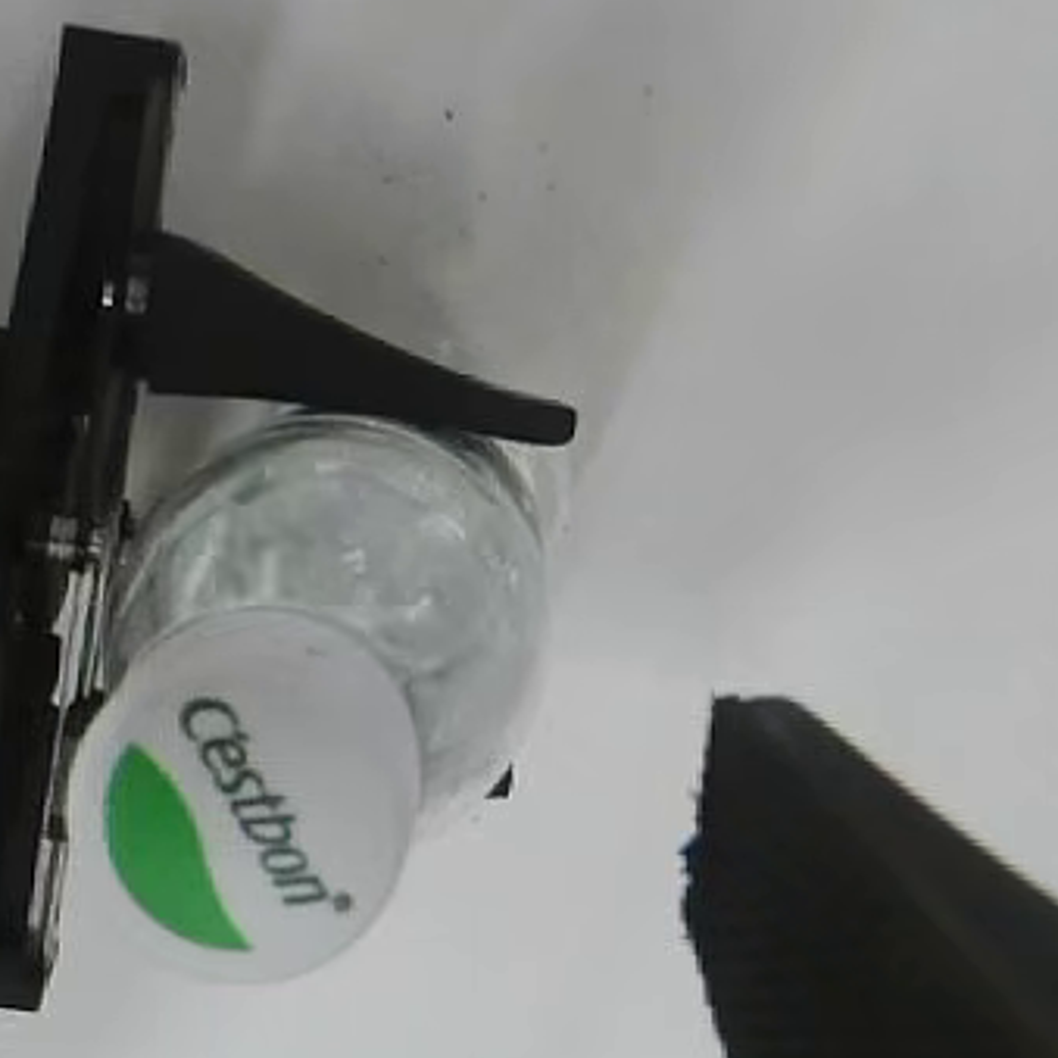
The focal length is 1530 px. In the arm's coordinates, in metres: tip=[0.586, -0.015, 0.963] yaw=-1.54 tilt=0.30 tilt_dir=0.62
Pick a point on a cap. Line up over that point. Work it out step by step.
Cap: at (241, 794)
Going straight down, the gripper lands at: (331, 756)
Error right in the image ≈ -0.008 m
Error up in the image ≈ -0.004 m
Image right, in the arm's axes = (cos(yaw), sin(yaw)) = (cos(-1.54), sin(-1.54)) = (0.031, -1.000)
Image up, in the arm's axes = (-sin(yaw), cos(yaw)) = (1.000, 0.031)
Move = error right · image right + error up · image up = -0.008 · (0.031, -1.000) + (-0.004) · (1.000, 0.031) = (-0.004, 0.008) m
Goal = tip + move = (0.586, -0.015) + (-0.004, 0.008) = (0.582, -0.007) m
Distance to move = √((-0.004)² + 0.008²) = 0.009 m
Lined up already (within 0.02 m)? 0.009 < 0.02, so yes
